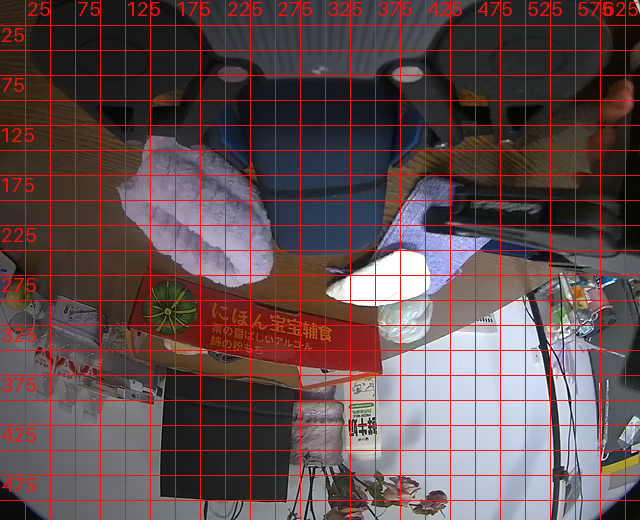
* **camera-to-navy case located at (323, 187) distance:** 5 inches
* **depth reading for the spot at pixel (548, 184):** 7 inches
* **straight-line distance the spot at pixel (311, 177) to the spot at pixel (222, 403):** 20 inches
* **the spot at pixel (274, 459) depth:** 17 inches
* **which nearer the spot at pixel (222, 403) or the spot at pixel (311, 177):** The spot at pixel (311, 177)
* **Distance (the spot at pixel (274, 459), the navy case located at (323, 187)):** 22 inches
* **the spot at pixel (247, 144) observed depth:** 5 inches
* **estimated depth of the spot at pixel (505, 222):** 5 inches
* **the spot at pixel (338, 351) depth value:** 14 inches
